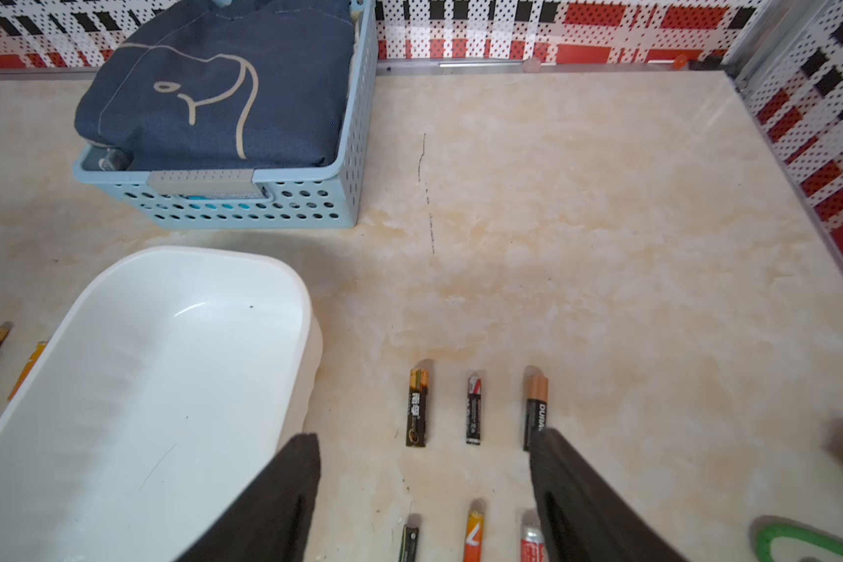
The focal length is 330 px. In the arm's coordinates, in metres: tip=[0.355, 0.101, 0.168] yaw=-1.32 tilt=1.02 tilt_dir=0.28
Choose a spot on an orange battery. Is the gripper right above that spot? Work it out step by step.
Orange battery: at (475, 519)
Spot straight below the gripper: (433, 476)
Error right in the picture ≈ 0.026 m
Error up in the picture ≈ -0.022 m
Picture right, in the arm's axes = (cos(yaw), sin(yaw)) = (cos(-1.32), sin(-1.32)) = (0.248, -0.969)
Picture up, in the arm's axes = (-sin(yaw), cos(yaw)) = (0.969, 0.248)
Move = error right × picture right + error up × picture up = 0.026 × (0.248, -0.969) + (-0.022) × (0.969, 0.248) = (-0.015, -0.031) m
New position = tip + move = (0.355, 0.101) + (-0.015, -0.031) = (0.340, 0.070) m
Length of the move = √((-0.015)² + (-0.031)²) = 0.034 m
Lined up (within 0.02 m)? 0.034 ≥ 0.02, so no
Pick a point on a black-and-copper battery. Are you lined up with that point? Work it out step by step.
Black-and-copper battery: at (415, 437)
Spot straight below the gripper: (433, 476)
Error right in the picture ≈ -0.012 m
Error up in the picture ≈ 0.022 m
Picture right, in the arm's axes = (cos(yaw), sin(yaw)) = (cos(-1.32), sin(-1.32)) = (0.248, -0.969)
Picture up, in the arm's axes = (-sin(yaw), cos(yaw)) = (0.969, 0.248)
Move = error right × picture right + error up × picture up = -0.012 × (0.248, -0.969) + 0.022 × (0.969, 0.248) = (0.018, 0.017) m
New position = tip + move = (0.355, 0.101) + (0.018, 0.017) = (0.373, 0.118) m
Length of the move = √(0.018² + 0.017²) = 0.025 m
Lined up (within 0.02 m)? 0.025 ≥ 0.02, so no
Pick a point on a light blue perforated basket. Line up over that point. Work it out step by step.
Light blue perforated basket: at (300, 197)
Spot straight below the gripper: (433, 476)
Error right in the picture ≈ -0.109 m
Error up in the picture ≈ 0.185 m
Picture right, in the arm's axes = (cos(yaw), sin(yaw)) = (cos(-1.32), sin(-1.32)) = (0.248, -0.969)
Picture up, in the arm's axes = (-sin(yaw), cos(yaw)) = (0.969, 0.248)
Move = error right × picture right + error up × picture up = -0.109 × (0.248, -0.969) + 0.185 × (0.969, 0.248) = (0.152, 0.152) m
New position = tip + move = (0.355, 0.101) + (0.152, 0.152) = (0.507, 0.253) m
Length of the move = √(0.152² + 0.152²) = 0.215 m
Lined up before the move (within 0.02 m)? 0.215 ≥ 0.02, so no
